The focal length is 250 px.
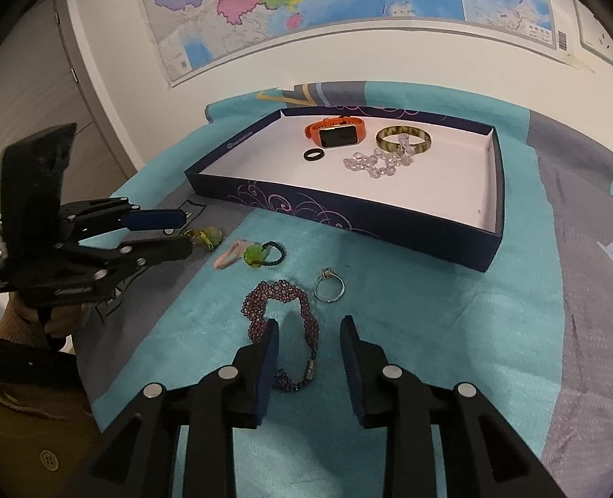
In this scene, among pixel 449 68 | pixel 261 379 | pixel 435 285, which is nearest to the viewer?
pixel 261 379

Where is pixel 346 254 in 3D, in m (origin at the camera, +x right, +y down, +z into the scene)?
(0.026, 0.003, 0.161)

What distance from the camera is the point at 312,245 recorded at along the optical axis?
6.85 inches

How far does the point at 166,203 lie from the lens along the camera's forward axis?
0.284 metres

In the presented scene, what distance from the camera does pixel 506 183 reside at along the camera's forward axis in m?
0.172

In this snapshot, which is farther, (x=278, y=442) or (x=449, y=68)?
(x=449, y=68)

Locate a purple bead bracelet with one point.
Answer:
(283, 303)

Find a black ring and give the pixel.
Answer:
(313, 155)

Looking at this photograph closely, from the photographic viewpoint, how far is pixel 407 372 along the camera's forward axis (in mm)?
72

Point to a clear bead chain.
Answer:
(378, 163)

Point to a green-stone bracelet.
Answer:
[262,254]

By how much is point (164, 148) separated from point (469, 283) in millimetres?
1149

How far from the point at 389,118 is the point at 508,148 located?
153 millimetres

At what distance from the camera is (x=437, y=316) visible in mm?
117

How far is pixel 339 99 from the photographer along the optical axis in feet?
1.209

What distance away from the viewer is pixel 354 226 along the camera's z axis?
16.6 centimetres

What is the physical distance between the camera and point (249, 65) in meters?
0.421

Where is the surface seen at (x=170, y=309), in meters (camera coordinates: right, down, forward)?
(-0.102, 0.044, 0.164)

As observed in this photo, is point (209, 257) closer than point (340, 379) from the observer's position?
No

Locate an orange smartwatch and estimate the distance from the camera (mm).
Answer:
(336,132), 253 mm

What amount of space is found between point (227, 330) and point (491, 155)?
0.282 m

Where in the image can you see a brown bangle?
(422, 146)

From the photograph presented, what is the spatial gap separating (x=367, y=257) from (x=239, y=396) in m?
0.114
